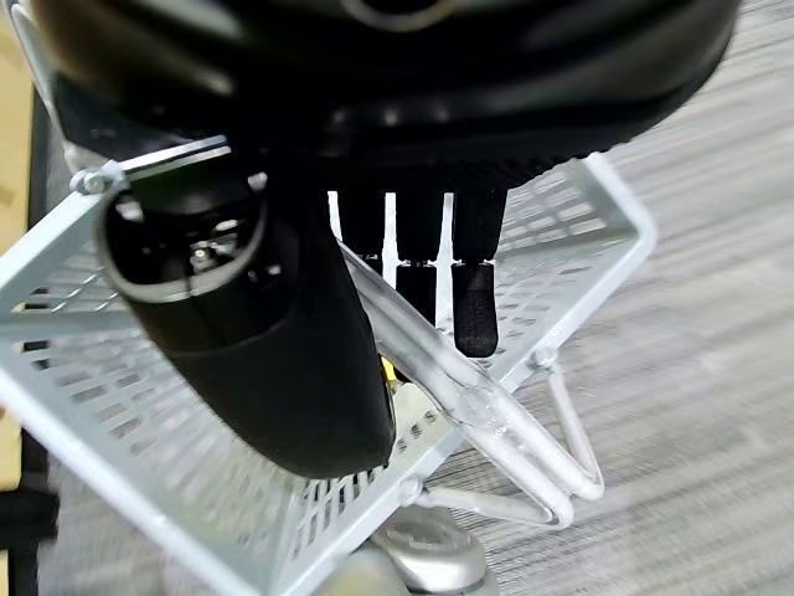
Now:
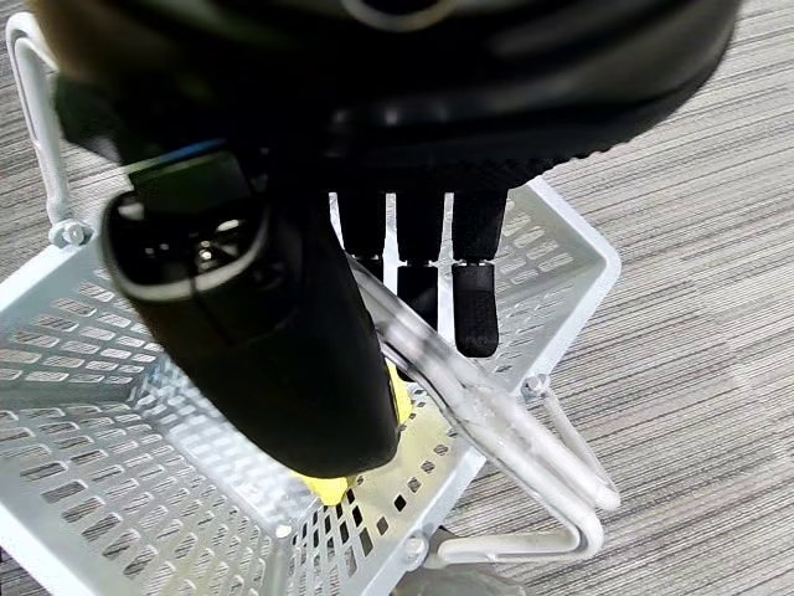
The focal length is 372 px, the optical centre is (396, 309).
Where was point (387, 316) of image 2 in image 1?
moved
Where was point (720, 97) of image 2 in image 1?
hidden
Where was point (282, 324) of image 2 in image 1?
on the gripper
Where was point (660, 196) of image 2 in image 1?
hidden
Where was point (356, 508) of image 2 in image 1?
hidden
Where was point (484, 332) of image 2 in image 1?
on the gripper
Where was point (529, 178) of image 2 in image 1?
on the gripper
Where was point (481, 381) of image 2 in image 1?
on the gripper
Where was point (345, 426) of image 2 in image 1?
on the gripper
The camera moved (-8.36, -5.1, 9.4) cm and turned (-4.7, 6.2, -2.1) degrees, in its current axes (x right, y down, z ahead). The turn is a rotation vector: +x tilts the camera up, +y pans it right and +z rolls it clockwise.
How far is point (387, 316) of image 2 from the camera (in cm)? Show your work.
Same point in image 1: it moved, so can't triangulate
Estimated depth ≈ 10.2 cm
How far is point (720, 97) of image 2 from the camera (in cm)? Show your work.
Same point in image 1: hidden, so can't triangulate
Estimated depth ≈ 68.4 cm
